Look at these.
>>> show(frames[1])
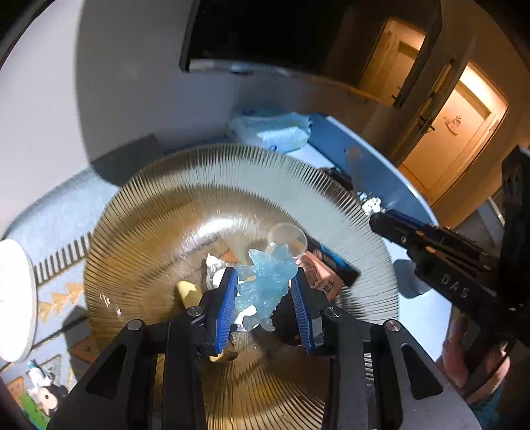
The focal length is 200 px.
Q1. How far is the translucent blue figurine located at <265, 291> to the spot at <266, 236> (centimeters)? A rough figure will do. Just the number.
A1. 13

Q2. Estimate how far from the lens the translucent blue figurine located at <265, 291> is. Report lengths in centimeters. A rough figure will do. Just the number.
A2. 11

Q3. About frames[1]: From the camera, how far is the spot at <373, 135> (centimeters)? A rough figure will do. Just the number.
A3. 110

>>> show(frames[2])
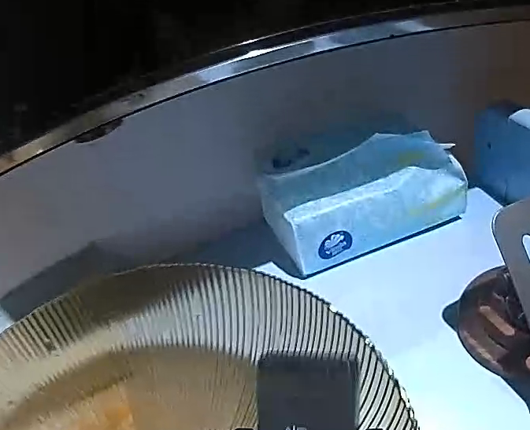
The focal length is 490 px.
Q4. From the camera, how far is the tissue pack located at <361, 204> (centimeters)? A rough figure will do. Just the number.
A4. 32

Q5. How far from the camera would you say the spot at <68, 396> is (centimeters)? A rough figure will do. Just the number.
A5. 26

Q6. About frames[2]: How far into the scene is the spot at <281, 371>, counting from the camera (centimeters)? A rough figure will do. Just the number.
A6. 12

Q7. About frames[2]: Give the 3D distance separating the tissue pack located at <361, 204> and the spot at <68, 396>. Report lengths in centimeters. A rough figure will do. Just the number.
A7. 22

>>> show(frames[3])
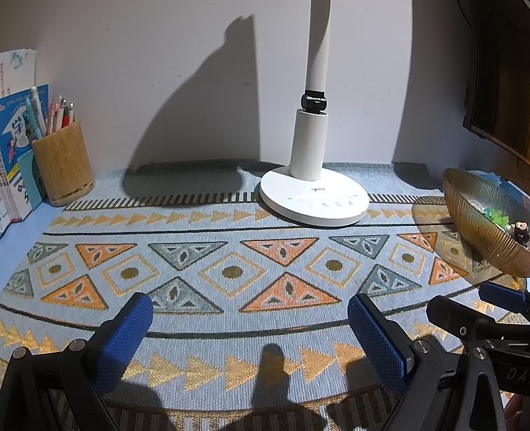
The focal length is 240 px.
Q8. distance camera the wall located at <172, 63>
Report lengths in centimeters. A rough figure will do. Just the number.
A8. 30

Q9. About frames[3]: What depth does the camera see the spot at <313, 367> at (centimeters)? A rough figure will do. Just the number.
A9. 14

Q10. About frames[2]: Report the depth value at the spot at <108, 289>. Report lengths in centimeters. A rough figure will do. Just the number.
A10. 26

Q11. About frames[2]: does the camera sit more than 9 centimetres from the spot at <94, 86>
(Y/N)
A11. Y

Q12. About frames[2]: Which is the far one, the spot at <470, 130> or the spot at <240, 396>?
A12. spot at <470, 130>

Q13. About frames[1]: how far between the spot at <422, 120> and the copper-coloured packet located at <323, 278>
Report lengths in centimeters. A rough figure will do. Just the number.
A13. 164

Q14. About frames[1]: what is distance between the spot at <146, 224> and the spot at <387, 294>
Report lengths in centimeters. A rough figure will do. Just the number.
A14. 24

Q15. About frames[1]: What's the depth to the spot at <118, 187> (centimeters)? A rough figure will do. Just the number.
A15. 21

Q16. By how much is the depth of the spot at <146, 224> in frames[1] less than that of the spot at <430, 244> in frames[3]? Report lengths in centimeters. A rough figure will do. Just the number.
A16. 10

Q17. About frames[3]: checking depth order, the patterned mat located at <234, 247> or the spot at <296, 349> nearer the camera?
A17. spot at <296, 349>

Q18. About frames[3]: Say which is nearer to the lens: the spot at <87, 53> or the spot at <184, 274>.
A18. spot at <184, 274>

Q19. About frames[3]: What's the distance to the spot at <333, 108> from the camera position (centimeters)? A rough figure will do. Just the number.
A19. 37

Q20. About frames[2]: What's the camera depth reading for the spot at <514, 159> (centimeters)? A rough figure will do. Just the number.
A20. 33

